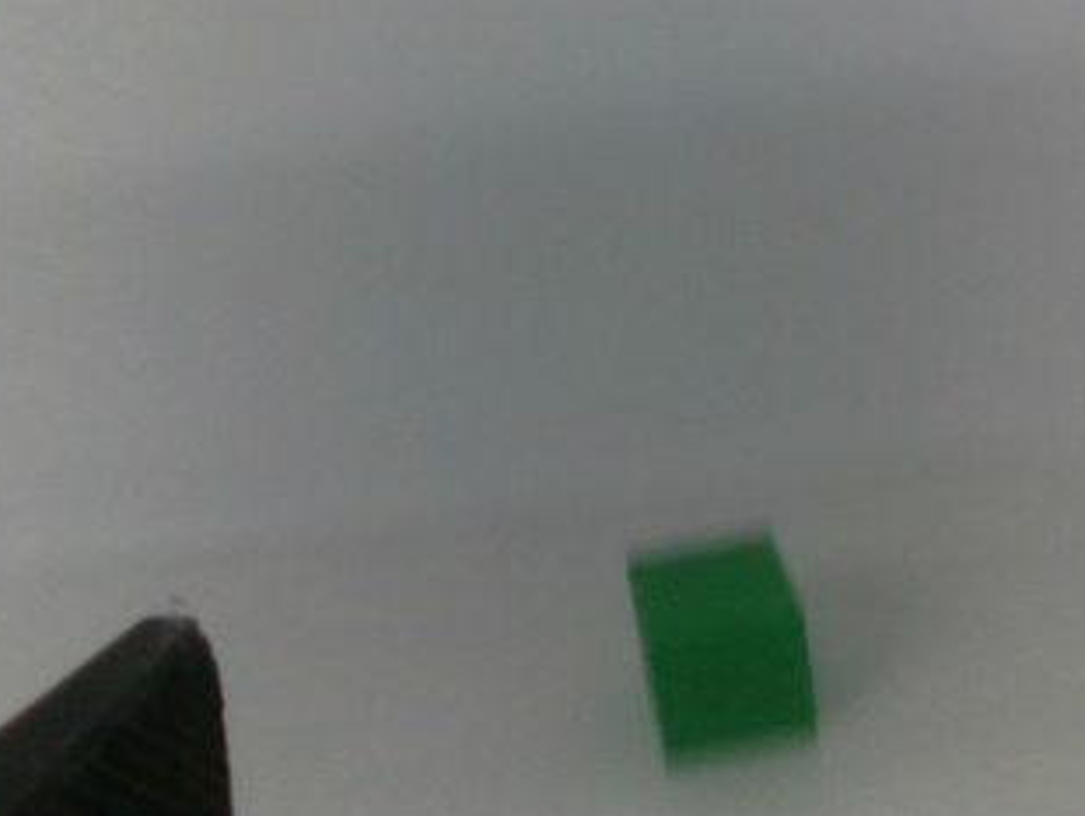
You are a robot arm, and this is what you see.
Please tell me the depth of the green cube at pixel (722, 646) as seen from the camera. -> 47.5 cm
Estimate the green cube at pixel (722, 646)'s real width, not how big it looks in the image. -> 4.9 cm
